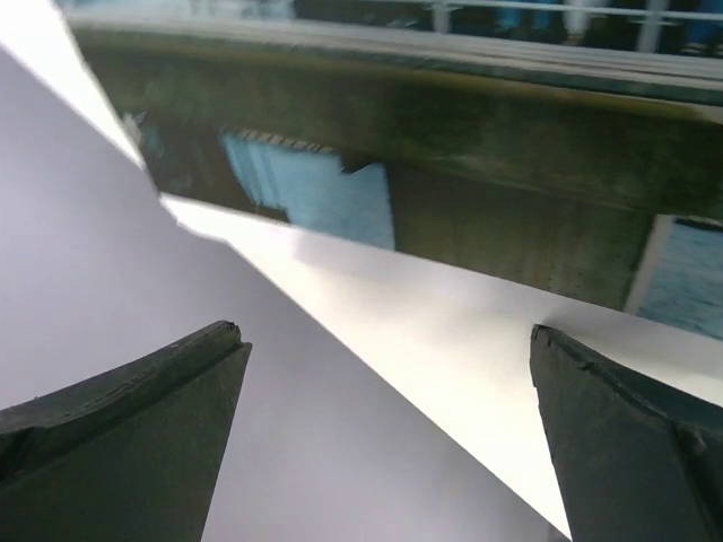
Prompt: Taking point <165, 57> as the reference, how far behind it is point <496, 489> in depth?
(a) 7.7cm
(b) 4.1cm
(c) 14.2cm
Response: (c)

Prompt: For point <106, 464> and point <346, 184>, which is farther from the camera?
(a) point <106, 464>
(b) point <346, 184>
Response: (b)

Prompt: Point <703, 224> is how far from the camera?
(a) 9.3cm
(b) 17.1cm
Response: (a)

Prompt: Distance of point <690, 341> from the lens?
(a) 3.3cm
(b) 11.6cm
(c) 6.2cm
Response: (b)

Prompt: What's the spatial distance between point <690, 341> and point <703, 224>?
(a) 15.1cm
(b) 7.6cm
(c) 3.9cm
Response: (c)

